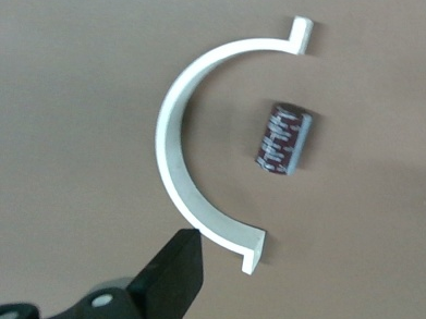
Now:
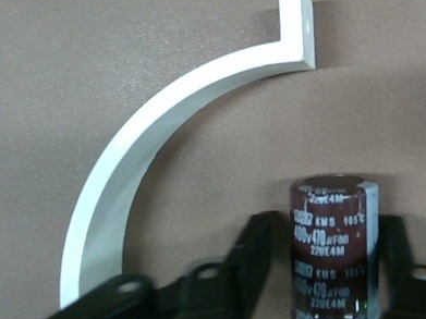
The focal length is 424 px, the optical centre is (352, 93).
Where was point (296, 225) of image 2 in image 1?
[270, 122]
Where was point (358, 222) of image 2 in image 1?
[297, 130]
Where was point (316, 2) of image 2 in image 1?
[315, 22]
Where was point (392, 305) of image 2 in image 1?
on the gripper
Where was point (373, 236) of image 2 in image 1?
[302, 138]
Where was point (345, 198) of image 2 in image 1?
[294, 118]
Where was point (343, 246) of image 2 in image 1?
[287, 137]
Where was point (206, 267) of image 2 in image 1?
on the gripper
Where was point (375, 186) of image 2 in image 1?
[309, 118]
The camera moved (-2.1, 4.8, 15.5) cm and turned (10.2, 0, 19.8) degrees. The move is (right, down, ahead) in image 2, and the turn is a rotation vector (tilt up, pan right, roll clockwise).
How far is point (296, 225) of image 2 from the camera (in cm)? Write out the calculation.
Match in image 1: (270, 122)
Lens distortion: small
Without the rotation = (270, 122) rotated by (-10.2, 0, -19.8) degrees = (296, 225)
Disparity in x = 296 - 296 = 0 px, too small to triangulate
Depth ≈ 13.4 cm
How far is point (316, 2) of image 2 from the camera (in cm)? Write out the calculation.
Match in image 1: (315, 22)
Lens distortion: small
Without the rotation = (315, 22) rotated by (-10.2, 0, -19.8) degrees = (307, 113)
Disparity in y = 113 - 2 = 111 px
Pixels from centre = 113 - 93 = 20 px
Depth = (focal length * move down - pixels from centre * move ahead) / disparity = (424 * 4.8 - 20 * 15.5) / 111 = (2035.2 - 310) / 111 = 1725.2 / 111 = 15.5 cm
